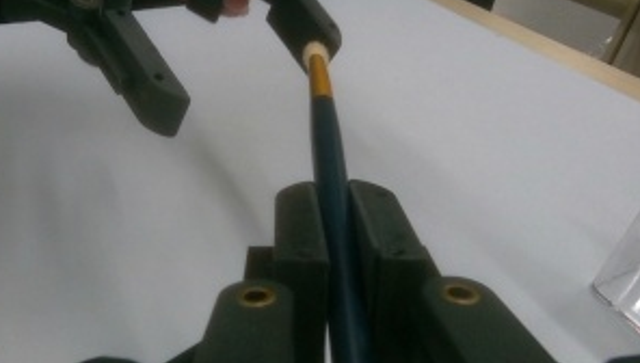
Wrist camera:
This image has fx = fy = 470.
the depth at the spot at (487, 204)? A rough figure will do. Say it as you would aloud.
twenty-eight centimetres
What distance is the spot at (245, 126) from the camera at? A rough figure will do. Say it as you would aloud.
thirty-three centimetres
At what distance from the camera does the spot at (372, 59) appear? A rough figure will do. Say it as you would aloud.
forty-three centimetres
How far away from the viewer does the spot at (100, 11) sit? A rough figure will do. Say it as you would aloud.
fifteen centimetres
What's the depth of the spot at (474, 11) in this frame? A rough figure will do. Say it as you would aloud.
fifty-nine centimetres
How far away does the spot at (143, 42) sit from the point where this was shot? A rough figure will do. Say it as you would aloud.
fifteen centimetres
